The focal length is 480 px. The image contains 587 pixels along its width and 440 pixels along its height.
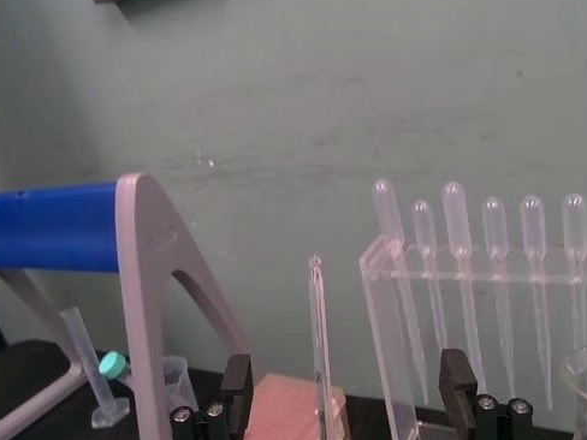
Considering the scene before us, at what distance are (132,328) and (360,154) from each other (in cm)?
41.1

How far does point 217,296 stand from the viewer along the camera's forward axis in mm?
422

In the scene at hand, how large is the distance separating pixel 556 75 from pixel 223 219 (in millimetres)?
563

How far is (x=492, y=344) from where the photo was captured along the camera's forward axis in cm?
62.8

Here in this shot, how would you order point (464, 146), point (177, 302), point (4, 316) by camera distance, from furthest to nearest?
point (4, 316) → point (177, 302) → point (464, 146)

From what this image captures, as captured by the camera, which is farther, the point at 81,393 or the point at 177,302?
the point at 177,302

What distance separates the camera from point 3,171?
115.3 centimetres

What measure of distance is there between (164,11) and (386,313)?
24.25 inches

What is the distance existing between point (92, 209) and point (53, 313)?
0.896 ft

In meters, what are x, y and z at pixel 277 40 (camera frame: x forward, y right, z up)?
(0.662, -0.023, 0.255)

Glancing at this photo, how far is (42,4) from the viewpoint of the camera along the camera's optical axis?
86.8cm

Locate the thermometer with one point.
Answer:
[319,363]

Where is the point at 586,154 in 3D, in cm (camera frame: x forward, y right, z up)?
(52.0, 33.6, 7.5)

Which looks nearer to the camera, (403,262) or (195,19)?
(403,262)

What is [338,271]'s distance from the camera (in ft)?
2.492

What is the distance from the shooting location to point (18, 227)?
43.2cm

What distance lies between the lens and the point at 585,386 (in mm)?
232

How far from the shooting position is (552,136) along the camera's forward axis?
1.744 feet
